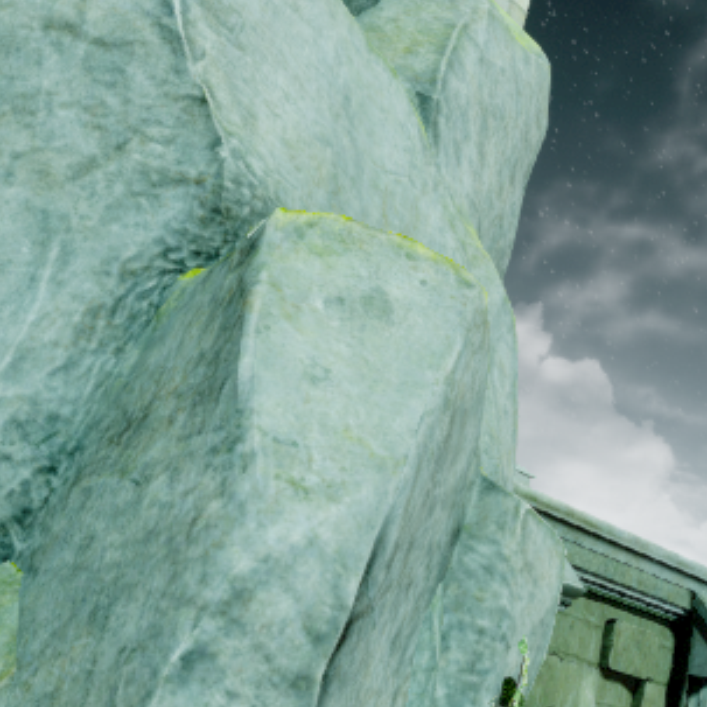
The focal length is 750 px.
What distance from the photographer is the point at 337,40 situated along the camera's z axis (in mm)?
5257

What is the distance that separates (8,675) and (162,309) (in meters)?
1.90

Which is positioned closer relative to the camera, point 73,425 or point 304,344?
point 304,344

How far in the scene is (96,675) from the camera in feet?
9.09

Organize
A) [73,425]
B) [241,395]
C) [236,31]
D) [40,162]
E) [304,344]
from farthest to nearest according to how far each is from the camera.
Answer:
[236,31]
[40,162]
[73,425]
[304,344]
[241,395]

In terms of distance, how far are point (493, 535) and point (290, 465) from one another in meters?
1.86

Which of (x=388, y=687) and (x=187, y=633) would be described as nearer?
(x=187, y=633)

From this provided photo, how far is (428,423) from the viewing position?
323cm

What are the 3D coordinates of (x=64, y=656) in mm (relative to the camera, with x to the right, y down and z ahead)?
(-1192, 1259, 2968)

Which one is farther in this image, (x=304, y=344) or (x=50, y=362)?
(x=50, y=362)

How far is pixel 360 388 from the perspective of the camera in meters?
3.17

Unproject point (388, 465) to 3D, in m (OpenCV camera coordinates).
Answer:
(0.15, 0.47, 3.00)

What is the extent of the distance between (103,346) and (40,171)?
36.9 inches

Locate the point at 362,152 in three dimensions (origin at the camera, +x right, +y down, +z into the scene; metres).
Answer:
(0.08, -1.27, 5.22)

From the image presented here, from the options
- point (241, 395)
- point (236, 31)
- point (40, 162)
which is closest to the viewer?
point (241, 395)

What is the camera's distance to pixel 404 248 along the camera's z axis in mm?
3713

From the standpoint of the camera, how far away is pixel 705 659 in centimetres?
773

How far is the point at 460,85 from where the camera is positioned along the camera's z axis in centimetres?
642

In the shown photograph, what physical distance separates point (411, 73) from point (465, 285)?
303 centimetres

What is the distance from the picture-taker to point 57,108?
4156 millimetres

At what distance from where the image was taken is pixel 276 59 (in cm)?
471

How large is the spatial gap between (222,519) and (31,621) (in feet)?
4.01

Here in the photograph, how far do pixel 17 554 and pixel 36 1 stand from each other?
2.84 metres
